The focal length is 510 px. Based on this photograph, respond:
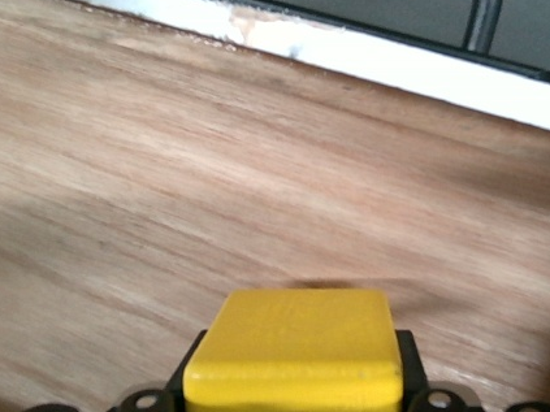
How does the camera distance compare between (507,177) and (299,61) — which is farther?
(507,177)

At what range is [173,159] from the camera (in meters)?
0.192

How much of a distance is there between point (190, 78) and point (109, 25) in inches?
1.73

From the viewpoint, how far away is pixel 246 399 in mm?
113

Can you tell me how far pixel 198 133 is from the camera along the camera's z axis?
188 millimetres

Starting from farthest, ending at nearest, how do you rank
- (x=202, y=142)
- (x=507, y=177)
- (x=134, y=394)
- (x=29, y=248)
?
(x=29, y=248) > (x=202, y=142) > (x=507, y=177) > (x=134, y=394)

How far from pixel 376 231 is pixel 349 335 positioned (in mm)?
63

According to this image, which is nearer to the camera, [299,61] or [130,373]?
[299,61]

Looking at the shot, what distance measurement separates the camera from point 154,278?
0.207 metres

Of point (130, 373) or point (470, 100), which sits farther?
point (130, 373)

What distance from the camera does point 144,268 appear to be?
8.15 inches

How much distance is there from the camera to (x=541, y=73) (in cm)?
11.4

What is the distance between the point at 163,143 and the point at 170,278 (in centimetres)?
5.4

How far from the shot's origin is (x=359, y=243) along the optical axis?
0.604ft

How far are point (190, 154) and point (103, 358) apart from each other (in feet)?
0.324

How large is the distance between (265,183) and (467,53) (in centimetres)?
8.8

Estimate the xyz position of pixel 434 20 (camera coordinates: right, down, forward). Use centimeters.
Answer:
(8.4, -9.8, 25.4)

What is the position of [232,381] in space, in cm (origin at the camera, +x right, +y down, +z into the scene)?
(-0.9, 3.9, 11.4)

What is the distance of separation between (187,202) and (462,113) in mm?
116

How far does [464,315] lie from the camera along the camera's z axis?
18.2cm

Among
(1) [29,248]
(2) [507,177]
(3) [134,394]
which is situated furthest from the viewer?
(1) [29,248]

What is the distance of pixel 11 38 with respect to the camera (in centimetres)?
19.6

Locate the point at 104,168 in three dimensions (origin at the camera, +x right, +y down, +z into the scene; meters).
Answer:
(-0.065, -0.015, 0.200)
